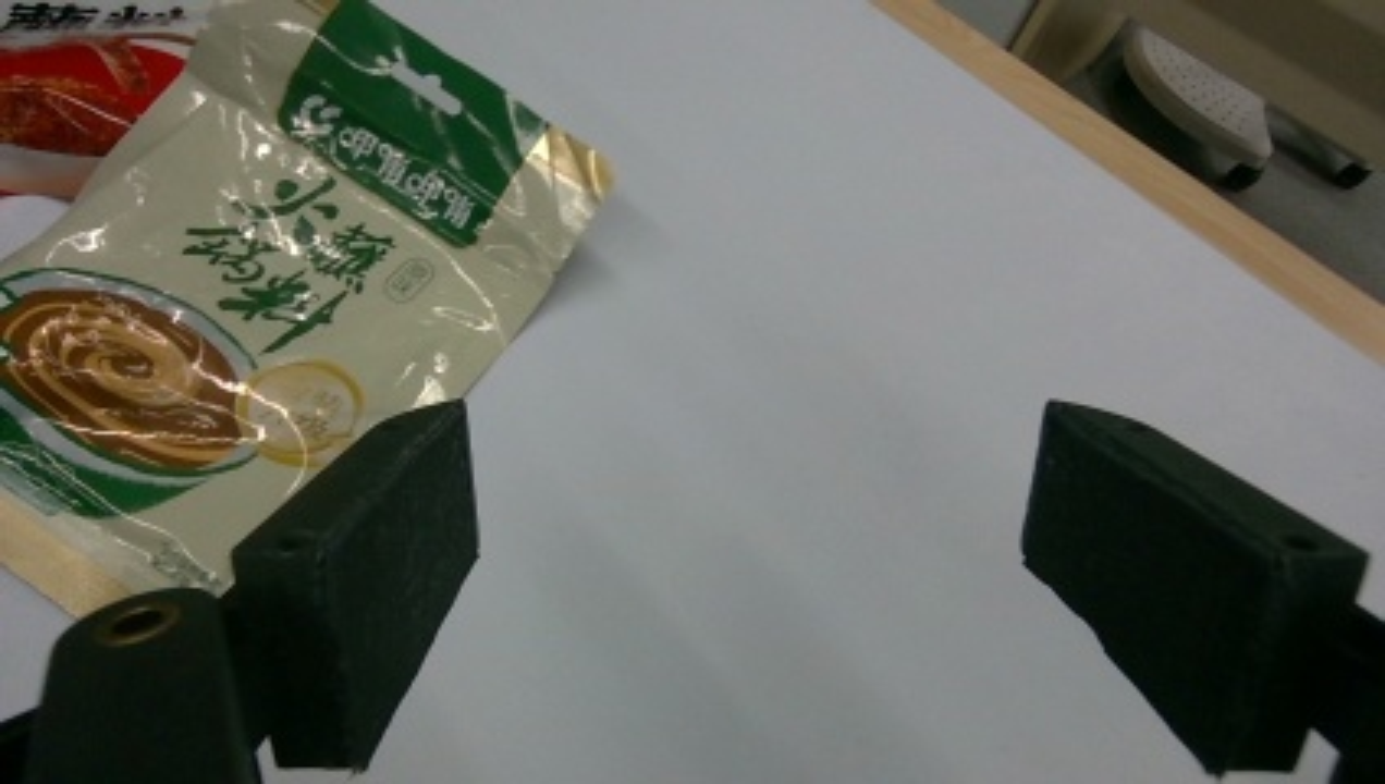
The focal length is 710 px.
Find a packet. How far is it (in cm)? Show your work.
Location: (292, 269)
Edge pixels: (62, 540), (454, 63)
Size in pixels = sqrt((454 - 62)**2 + (540 - 63)**2) = 617 px
Real size ~ 16.2 cm
Distance = focal length * real size / size in pixels = 710 * 16.2 / 617 = 18.6 cm
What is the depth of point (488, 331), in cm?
21.5
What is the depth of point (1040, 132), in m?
0.347
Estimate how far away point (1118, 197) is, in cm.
32.9
